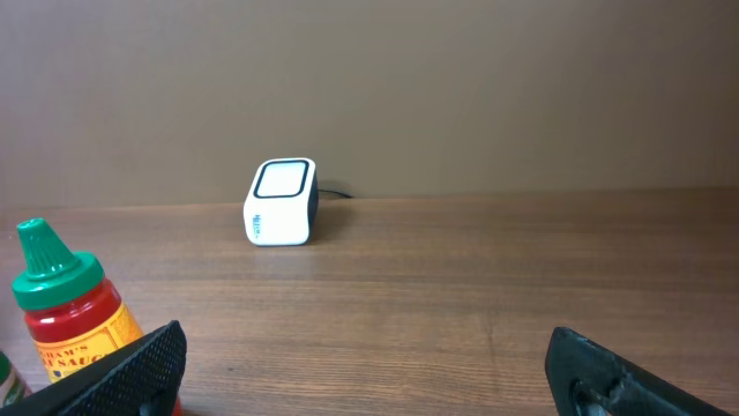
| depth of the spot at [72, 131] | 644 millimeters |
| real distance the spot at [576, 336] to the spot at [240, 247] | 491 millimeters |
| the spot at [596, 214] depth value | 523 millimeters |
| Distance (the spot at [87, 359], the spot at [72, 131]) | 600 millimeters |
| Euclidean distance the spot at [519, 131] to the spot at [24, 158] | 865 millimeters |
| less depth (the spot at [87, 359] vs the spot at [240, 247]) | The spot at [87, 359] |
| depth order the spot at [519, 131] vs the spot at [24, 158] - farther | The spot at [24, 158] |
